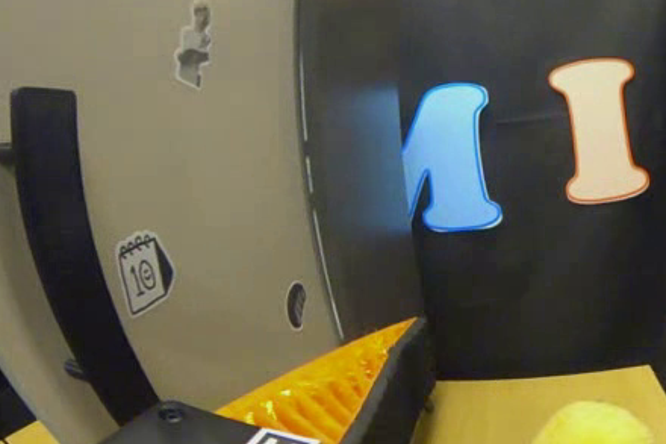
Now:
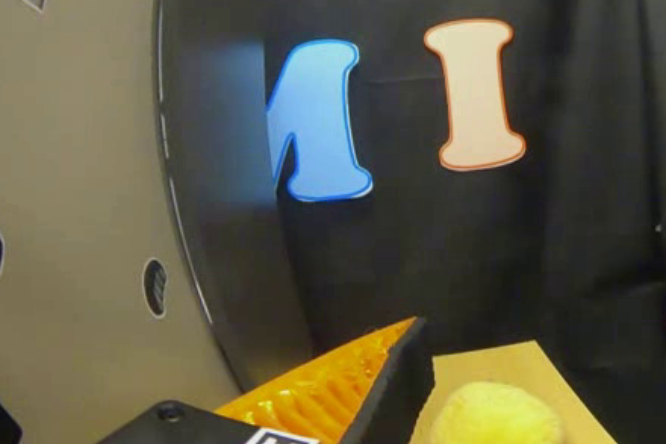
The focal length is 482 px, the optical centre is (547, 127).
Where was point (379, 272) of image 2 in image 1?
[505, 296]
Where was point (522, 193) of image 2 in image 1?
[647, 224]
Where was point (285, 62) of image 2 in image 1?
[418, 106]
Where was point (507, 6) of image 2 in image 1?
[627, 44]
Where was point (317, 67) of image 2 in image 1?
[448, 109]
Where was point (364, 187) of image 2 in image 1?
[494, 218]
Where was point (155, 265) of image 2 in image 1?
[297, 287]
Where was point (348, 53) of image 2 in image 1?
[478, 95]
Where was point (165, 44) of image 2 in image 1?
[304, 102]
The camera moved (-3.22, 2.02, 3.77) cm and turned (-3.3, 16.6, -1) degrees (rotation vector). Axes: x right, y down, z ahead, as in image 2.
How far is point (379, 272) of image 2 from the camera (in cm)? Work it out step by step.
In image 1: (505, 296)
Lens distortion: too large to triangulate
Depth ≈ 78.7 cm
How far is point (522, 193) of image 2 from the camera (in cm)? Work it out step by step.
In image 1: (647, 224)
Lens distortion: too large to triangulate
Depth ≈ 89.5 cm
